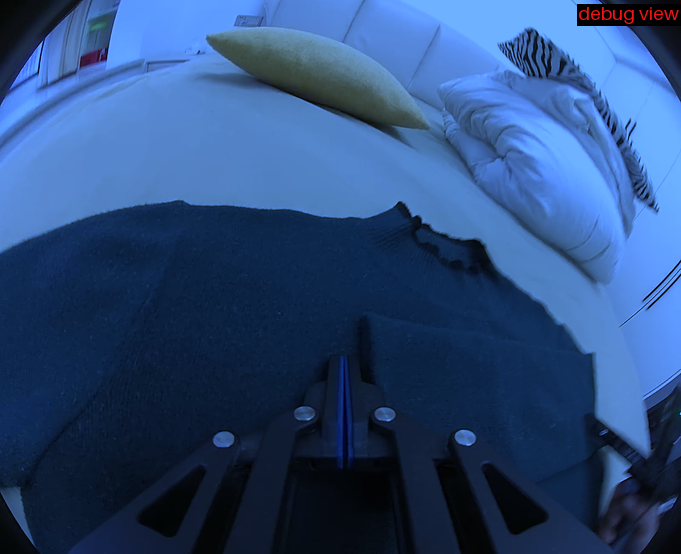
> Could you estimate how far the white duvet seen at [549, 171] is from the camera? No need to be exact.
30 cm.
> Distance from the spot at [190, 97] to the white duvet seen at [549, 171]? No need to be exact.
57 cm.
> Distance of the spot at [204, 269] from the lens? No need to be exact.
10 cm.
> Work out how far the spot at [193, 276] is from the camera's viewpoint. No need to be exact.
10 cm.
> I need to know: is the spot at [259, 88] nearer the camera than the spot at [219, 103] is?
Nope.
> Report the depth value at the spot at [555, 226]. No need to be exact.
36 cm.
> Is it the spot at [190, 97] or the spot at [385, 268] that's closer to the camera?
The spot at [385, 268].
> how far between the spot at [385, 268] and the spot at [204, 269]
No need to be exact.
10 cm.
